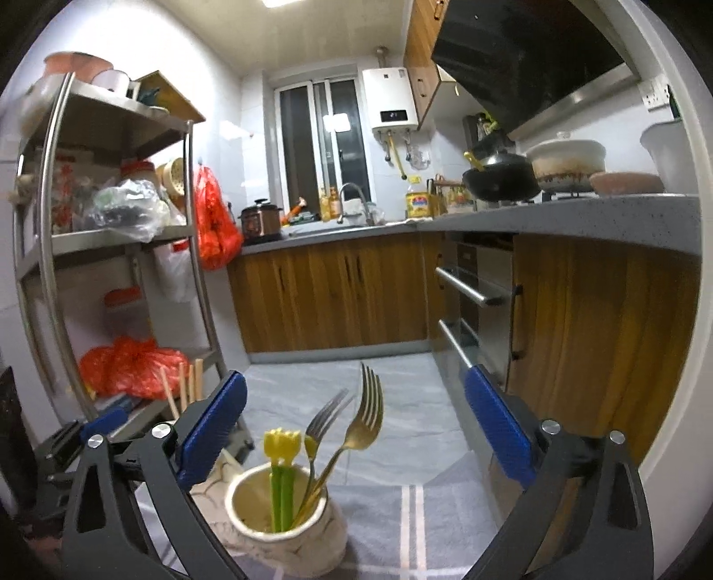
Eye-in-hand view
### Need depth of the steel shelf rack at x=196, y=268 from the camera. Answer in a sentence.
The camera is 789 mm from the steel shelf rack at x=196, y=268.

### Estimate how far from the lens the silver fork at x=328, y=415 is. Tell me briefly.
Close to 185 mm.

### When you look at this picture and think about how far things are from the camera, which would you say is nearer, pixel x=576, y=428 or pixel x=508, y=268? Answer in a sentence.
Pixel x=576, y=428 is the nearer one.

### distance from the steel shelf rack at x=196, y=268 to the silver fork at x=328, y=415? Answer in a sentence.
My estimate is 807 mm.

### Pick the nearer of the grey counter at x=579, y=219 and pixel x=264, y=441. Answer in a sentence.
Pixel x=264, y=441 is the nearer one.

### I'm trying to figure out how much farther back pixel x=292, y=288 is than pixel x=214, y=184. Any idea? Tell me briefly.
By about 307 mm.

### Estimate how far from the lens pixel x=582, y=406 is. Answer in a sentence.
It's roughly 250 mm from the lens.

